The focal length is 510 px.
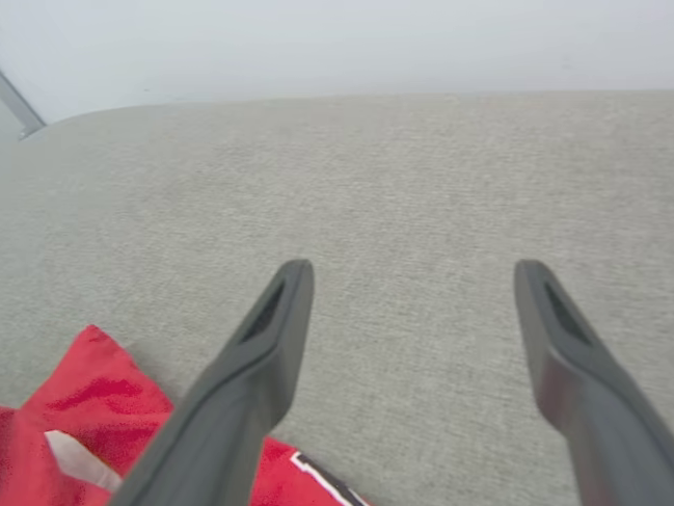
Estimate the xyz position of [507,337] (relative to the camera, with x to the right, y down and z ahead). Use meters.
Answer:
(0.079, 0.039, 0.229)

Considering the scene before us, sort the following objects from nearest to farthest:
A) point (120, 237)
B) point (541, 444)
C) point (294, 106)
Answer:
1. point (541, 444)
2. point (120, 237)
3. point (294, 106)

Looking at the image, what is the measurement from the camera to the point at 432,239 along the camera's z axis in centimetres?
28.9

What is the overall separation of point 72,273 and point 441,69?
1.407ft

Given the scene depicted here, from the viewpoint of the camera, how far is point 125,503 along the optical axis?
0.064 m

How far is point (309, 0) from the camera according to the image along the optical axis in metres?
0.591

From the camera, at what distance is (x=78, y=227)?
0.431m

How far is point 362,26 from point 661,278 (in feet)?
1.546

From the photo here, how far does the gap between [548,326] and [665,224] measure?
0.212 m

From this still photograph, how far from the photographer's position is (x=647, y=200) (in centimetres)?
25.9

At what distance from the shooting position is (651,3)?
1.396 ft

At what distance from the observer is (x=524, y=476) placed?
0.187 meters

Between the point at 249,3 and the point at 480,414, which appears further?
the point at 249,3

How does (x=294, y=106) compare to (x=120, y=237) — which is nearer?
(x=120, y=237)

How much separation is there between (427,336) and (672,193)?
0.159 m

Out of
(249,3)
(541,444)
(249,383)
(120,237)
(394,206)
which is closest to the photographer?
(249,383)

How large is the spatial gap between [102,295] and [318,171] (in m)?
0.166

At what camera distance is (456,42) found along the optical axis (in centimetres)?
54.4

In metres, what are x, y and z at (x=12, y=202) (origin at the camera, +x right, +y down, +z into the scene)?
(-0.303, -0.048, 0.514)

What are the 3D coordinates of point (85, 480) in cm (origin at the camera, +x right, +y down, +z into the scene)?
(-10.4, 9.5, 22.5)

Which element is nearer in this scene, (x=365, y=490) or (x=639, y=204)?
(x=365, y=490)

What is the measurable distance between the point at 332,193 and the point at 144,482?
0.295 meters

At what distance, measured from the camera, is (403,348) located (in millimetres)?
244
